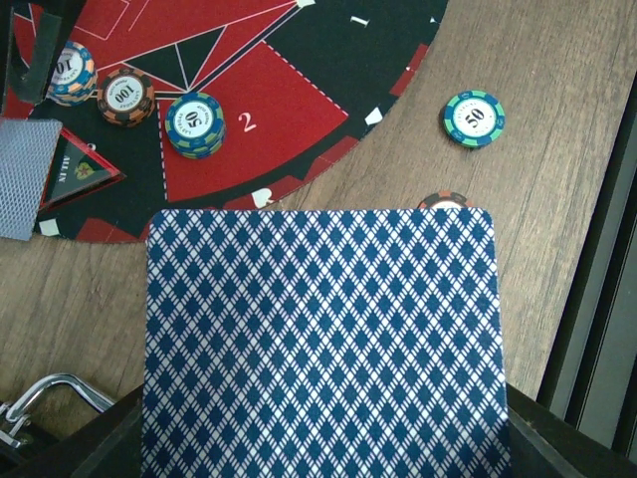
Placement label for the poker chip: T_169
Question: Who's closer to the camera, the surface at (470, 449) or the surface at (141, 220)?
Answer: The surface at (470, 449).

Question: From this vantage point, how far off is the green chip @ (473, 118)? Use cm. A rough figure will do.
Answer: Approximately 26cm.

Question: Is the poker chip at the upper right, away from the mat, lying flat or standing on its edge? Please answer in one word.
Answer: Flat

Question: Any idea how far the surface at (536, 112) is from the green chip @ (473, 118)? Use cm. A rough figure will do.
Answer: Approximately 5cm.

Question: What is the depth value of the surface at (541, 296)? Use cm. A rough figure will do.
Answer: Approximately 24cm.

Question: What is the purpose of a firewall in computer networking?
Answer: A firewall monitors network traffic and blocks or permits it according to security rules.

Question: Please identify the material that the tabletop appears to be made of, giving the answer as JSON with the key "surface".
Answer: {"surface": "wood"}

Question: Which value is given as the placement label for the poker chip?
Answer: The label is T_169.

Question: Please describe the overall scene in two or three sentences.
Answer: A wood-grain surface holds part of a round red and black gaming mat, with several poker chips on and beside it. A large card-like object with a blue and white diamond pattern fills much of the foreground. A curved metal piece is visible at the lower left, and dark parallel strips run along the right side.

